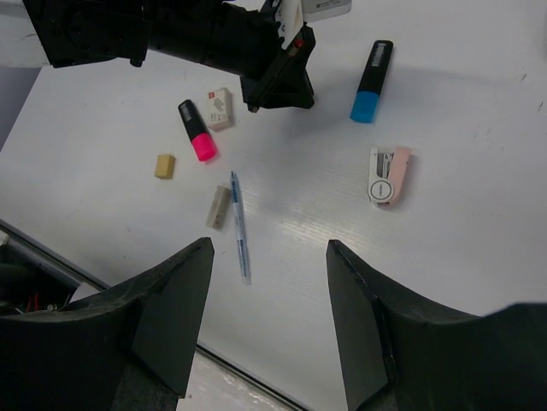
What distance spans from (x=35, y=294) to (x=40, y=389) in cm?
58.0

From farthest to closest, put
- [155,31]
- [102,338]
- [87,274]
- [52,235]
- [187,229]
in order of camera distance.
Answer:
[52,235] > [87,274] > [187,229] > [155,31] > [102,338]

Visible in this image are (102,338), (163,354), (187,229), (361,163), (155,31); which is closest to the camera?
(102,338)

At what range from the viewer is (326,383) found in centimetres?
34.3

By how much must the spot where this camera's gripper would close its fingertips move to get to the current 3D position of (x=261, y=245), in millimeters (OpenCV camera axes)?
(-17, 32, 255)

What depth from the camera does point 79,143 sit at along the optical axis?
0.569m

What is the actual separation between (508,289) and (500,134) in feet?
0.509

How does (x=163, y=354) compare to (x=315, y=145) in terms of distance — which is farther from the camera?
(x=315, y=145)

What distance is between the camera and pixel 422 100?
0.377 meters

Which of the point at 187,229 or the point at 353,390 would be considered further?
the point at 187,229

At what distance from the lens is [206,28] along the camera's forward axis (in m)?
0.277

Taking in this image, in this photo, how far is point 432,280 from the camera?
0.331 m

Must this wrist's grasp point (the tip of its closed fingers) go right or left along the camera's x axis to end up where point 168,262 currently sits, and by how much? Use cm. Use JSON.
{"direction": "left", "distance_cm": 3.2}

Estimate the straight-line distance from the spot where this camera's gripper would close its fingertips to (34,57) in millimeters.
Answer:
218

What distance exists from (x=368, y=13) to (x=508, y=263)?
338 millimetres

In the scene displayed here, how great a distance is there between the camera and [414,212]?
1.154 feet

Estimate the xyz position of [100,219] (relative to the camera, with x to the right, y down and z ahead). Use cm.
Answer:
(-27.6, 2.5, 50.9)

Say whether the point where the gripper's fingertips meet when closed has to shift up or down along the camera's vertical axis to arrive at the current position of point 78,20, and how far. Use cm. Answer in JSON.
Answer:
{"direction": "up", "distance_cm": 14.0}

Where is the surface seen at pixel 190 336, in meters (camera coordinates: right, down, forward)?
(-0.031, 0.046, 0.115)

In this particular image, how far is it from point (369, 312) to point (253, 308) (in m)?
0.332

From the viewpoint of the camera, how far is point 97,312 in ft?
0.218

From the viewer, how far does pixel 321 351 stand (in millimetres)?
352

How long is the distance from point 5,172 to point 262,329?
590 millimetres

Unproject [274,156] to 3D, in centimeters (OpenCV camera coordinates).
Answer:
(-0.8, -5.9, 42.7)

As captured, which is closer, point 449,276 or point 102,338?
point 102,338

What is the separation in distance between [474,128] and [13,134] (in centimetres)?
78.6

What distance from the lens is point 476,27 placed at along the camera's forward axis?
0.375m
